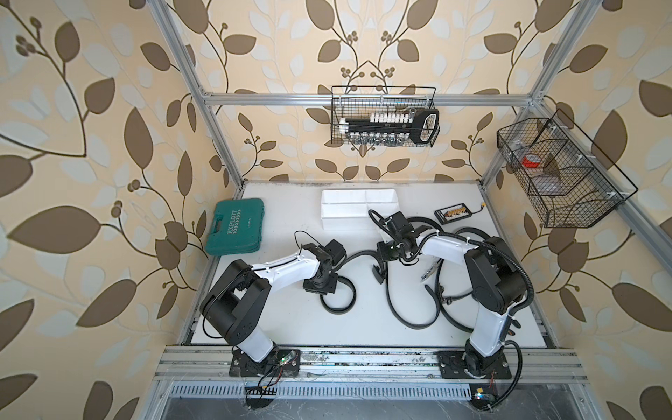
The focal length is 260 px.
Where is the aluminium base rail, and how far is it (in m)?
(319, 366), 0.765 m
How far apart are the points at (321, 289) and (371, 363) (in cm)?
26.1
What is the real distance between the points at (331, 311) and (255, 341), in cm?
30.0
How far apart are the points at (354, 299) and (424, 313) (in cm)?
23.4
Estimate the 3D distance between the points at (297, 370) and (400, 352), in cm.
31.3
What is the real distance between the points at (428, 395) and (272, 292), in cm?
55.2
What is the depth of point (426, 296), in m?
0.89
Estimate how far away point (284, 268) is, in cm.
54.6
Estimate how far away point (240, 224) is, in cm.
101.2
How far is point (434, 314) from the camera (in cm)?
84.8
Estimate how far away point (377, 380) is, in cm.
73.1
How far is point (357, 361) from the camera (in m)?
0.76
